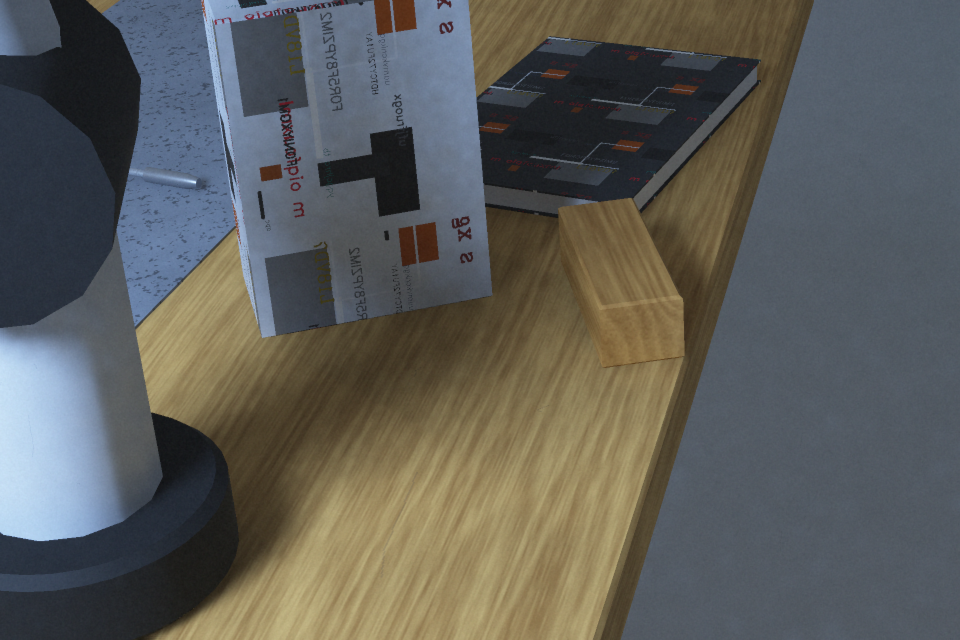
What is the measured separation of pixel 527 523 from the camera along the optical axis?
702 mm

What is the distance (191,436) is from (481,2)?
549 mm

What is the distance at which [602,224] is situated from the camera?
843 mm

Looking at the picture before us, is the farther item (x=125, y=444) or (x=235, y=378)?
(x=235, y=378)

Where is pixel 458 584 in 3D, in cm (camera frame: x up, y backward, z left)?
(-9.3, -67.3, 0.8)

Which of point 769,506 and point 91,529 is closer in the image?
point 91,529

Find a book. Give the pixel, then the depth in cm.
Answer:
(601, 121), 98.2 cm

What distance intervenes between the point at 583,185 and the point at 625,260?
113 millimetres

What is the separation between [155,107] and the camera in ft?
3.523

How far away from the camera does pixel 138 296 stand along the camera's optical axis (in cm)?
87.7

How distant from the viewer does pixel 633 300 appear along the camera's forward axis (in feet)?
2.562

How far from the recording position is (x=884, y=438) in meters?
2.146

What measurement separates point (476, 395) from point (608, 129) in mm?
239

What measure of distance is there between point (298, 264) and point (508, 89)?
9.69 inches

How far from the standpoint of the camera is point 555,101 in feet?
3.311

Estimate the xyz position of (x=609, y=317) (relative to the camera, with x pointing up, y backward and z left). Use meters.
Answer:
(0.001, -0.781, -0.053)

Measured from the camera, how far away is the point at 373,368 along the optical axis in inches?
31.79
